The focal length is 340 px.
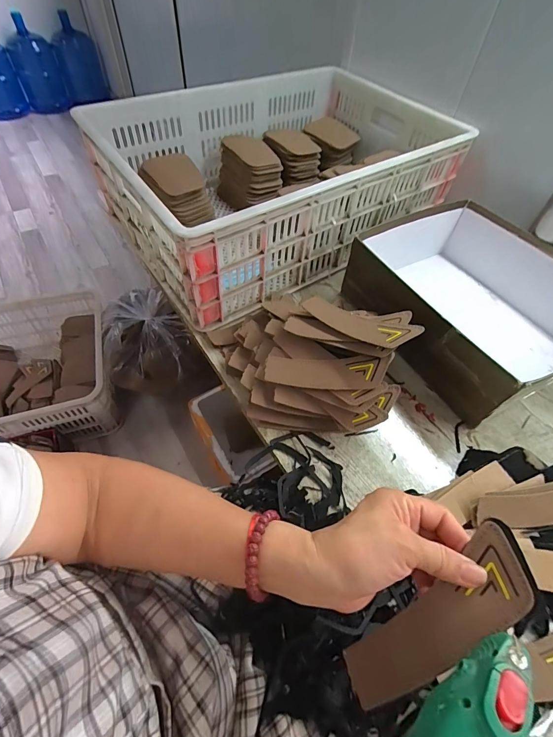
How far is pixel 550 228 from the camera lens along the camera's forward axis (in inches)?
22.13

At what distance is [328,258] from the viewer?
2.093ft

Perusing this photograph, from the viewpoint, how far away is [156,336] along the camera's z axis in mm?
947

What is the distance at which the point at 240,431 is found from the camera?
101.3 cm

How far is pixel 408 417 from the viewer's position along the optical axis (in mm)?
493

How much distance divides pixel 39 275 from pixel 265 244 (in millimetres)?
1490

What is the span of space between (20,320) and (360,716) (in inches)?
53.63

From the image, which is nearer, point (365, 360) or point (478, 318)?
point (365, 360)

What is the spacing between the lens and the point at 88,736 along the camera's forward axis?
0.537ft

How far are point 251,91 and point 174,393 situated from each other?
2.526ft

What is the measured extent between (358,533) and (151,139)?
80.6 cm

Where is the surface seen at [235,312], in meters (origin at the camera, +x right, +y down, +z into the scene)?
(-0.070, -0.095, 0.583)

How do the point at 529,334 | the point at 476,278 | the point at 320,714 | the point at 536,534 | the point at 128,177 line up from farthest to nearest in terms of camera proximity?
1. the point at 476,278
2. the point at 529,334
3. the point at 128,177
4. the point at 536,534
5. the point at 320,714

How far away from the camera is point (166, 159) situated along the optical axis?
27.05 inches

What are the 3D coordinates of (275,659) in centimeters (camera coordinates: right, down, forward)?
(-0.1, 27.4, 33.1)

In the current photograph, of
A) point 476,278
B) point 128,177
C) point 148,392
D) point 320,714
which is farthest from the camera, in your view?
point 148,392

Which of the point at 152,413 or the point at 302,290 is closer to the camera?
the point at 302,290

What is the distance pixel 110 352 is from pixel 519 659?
3.005 feet

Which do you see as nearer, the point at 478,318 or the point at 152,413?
the point at 478,318

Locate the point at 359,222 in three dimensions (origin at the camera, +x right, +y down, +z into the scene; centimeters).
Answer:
(14.8, -26.3, 61.5)

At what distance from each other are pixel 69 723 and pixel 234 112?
952 millimetres

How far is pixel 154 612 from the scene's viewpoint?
29.1 cm

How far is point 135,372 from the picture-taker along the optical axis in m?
0.93
